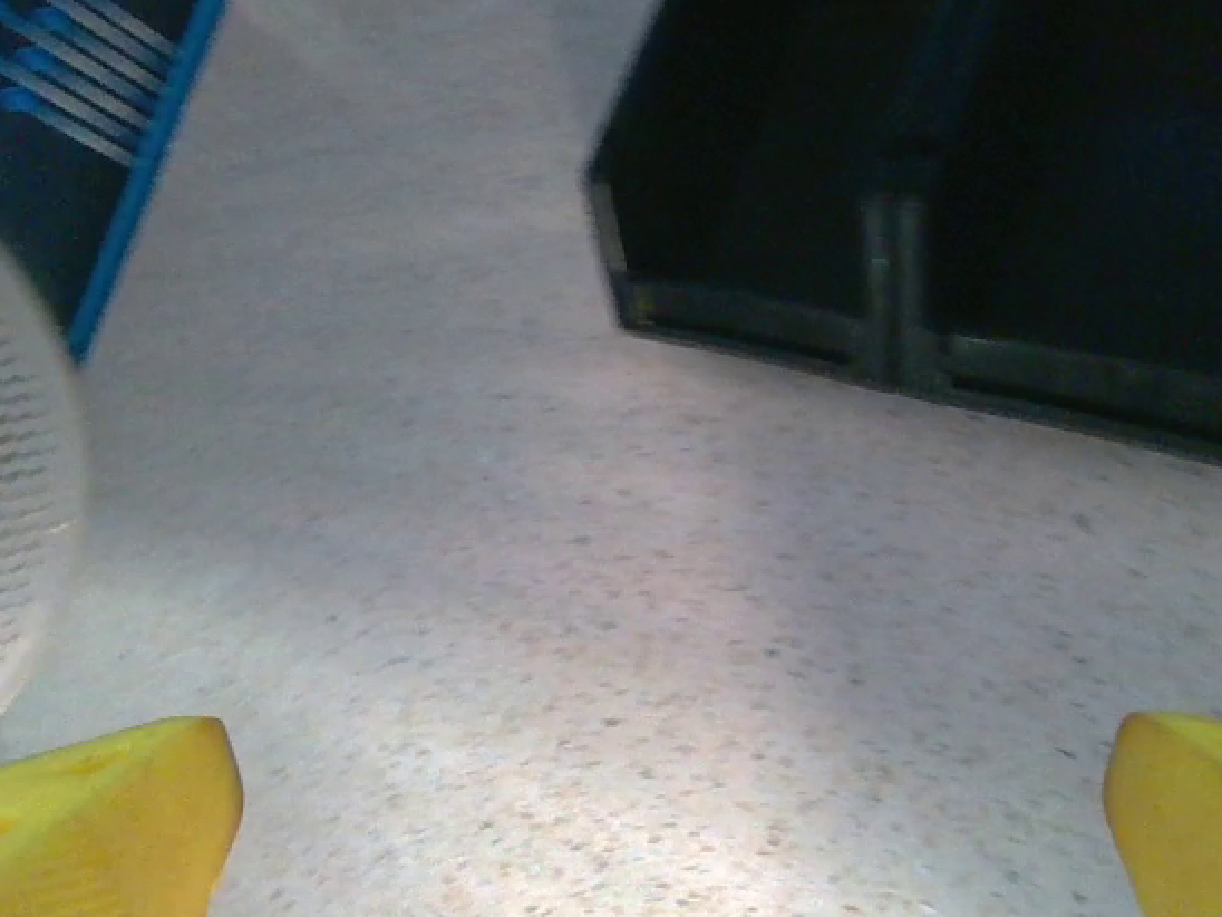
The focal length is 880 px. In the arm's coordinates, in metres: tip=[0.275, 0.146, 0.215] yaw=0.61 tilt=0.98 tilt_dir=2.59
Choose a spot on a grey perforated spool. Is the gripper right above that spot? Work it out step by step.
Grey perforated spool: at (12, 449)
Going straight down, the gripper lands at: (1029, 792)
Gap right in the picture: about -0.167 m
Gap up in the picture: about 0.070 m
Picture right, in the arm's axes = (cos(yaw), sin(yaw)) = (cos(0.61), sin(0.61)) = (0.820, 0.573)
Picture up, in the arm's axes = (-sin(yaw), cos(yaw)) = (-0.573, 0.820)
Move = gap right * picture right + gap up * picture up = -0.167 * (0.820, 0.573) + 0.070 * (-0.573, 0.820) = (-0.177, -0.038) m
New position = tip + move = (0.275, 0.146) + (-0.177, -0.038) = (0.098, 0.108) m
Distance to move = sqrt((-0.177)^2 + (-0.038)^2) = 0.181 m
Lined up (within 0.02 m)? 0.181 >= 0.02, so no
